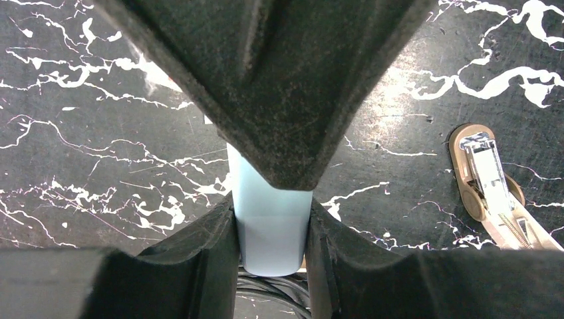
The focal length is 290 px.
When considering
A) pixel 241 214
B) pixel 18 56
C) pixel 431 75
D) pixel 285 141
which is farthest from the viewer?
pixel 18 56

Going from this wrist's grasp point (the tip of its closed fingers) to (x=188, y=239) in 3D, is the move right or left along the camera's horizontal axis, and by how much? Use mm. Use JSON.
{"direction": "left", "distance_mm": 23}

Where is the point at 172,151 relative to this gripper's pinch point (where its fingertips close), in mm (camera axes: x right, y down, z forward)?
(-79, -26, 75)

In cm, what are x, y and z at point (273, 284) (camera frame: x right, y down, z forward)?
(-0.3, 10.0, 23.4)

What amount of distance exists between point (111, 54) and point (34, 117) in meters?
0.09

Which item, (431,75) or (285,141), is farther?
(431,75)

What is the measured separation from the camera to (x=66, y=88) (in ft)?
0.72

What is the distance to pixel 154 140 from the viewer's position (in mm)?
224

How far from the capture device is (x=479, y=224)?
21.8cm

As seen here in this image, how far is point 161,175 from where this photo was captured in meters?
0.23

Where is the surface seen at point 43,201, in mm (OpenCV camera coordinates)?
(-201, 34, 245)

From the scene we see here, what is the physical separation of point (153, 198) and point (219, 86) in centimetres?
20.9

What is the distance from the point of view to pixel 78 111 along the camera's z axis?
0.22 metres

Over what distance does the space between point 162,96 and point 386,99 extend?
16.4cm

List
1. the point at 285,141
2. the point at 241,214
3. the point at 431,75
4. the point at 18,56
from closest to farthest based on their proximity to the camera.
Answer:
1. the point at 285,141
2. the point at 241,214
3. the point at 431,75
4. the point at 18,56

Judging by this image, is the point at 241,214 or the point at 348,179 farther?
the point at 348,179

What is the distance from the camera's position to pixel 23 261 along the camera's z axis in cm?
3.2

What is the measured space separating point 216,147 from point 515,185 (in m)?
0.21

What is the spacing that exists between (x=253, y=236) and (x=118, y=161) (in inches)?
6.75

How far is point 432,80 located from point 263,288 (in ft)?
0.66

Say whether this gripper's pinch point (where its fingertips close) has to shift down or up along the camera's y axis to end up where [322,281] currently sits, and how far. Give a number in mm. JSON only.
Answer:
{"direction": "down", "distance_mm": 18}

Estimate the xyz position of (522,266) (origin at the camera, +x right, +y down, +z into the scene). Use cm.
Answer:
(2.8, 1.2, 3.2)

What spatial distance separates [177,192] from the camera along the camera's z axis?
233 mm

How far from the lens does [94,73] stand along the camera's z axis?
215 millimetres

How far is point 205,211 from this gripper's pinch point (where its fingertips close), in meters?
0.10

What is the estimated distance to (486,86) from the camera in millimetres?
195

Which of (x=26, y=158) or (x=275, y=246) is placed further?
(x=26, y=158)
